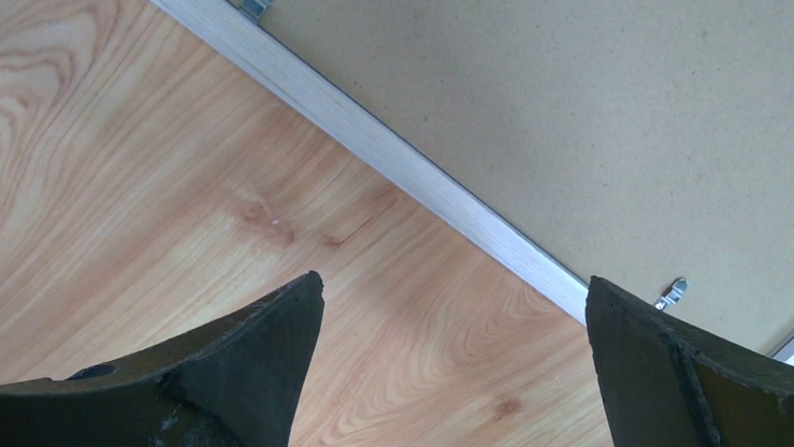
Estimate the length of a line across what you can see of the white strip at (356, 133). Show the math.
Actual size ≈ 1.8 cm
Edge pixels: (346, 148), (370, 115)
Apparent size = √((370 - 346)² + (148 - 115)²) = 41 px
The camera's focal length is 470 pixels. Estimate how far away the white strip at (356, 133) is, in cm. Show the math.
Depth = focal length × actual size / apparent size = 470 × 1.8 / 41 = 20.6 cm
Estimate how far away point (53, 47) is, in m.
0.175
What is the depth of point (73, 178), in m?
0.192
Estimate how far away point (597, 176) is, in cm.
22.3
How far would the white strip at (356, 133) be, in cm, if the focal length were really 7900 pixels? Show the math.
Depth = focal length × actual size / apparent size = 7900 × 1.8 / 41 = 346.8 cm
